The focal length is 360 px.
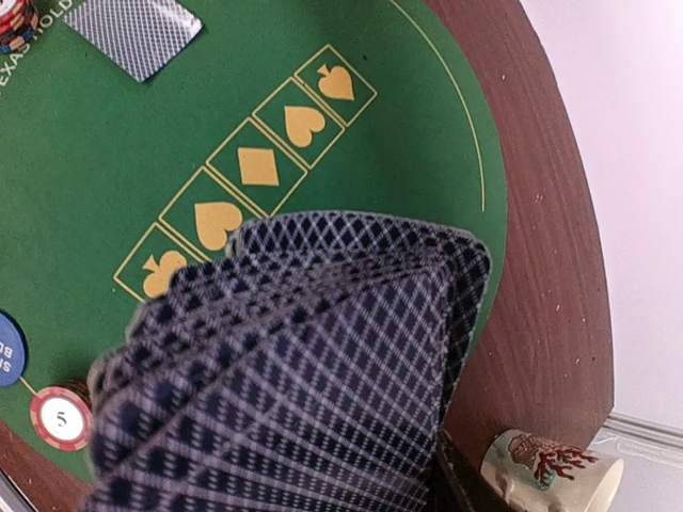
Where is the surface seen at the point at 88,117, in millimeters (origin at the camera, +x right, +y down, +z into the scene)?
(-159, -83, 173)

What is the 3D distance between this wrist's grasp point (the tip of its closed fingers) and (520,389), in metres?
0.344

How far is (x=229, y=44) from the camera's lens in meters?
0.213

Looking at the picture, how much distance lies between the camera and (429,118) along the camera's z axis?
29.1 cm

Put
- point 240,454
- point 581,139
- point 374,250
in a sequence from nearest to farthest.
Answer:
point 240,454
point 374,250
point 581,139

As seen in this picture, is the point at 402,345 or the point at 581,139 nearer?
the point at 402,345

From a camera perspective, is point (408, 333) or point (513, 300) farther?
point (513, 300)

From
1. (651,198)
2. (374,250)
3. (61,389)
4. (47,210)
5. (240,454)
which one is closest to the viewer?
(240,454)

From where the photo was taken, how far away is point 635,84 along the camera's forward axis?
321 mm

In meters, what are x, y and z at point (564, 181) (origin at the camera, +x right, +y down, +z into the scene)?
(0.278, -0.091, 0.400)

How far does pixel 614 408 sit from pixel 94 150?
2.760 ft

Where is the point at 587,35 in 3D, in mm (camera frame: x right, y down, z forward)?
(315, -285, 341)

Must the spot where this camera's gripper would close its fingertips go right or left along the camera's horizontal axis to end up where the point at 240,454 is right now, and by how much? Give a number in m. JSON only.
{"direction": "left", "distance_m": 0.017}

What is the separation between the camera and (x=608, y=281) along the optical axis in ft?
1.534

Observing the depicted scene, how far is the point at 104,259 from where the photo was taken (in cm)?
18.1

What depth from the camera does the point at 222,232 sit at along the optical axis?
0.704 feet

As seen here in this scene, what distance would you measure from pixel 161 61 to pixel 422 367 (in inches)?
9.30

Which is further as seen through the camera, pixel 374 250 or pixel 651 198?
pixel 651 198

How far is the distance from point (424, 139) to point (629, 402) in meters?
0.633

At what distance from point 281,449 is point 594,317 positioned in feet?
1.817

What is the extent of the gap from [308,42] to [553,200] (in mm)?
327

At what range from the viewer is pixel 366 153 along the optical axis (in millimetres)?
262

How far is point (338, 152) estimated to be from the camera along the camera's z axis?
25.1cm

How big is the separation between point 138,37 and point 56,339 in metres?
0.199

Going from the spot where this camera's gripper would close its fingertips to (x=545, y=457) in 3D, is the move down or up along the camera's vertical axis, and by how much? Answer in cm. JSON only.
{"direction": "down", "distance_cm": 14.5}

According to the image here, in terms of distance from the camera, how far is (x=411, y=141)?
11.07 inches

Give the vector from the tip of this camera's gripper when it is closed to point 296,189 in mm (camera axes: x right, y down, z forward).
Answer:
(-35, -97, 145)
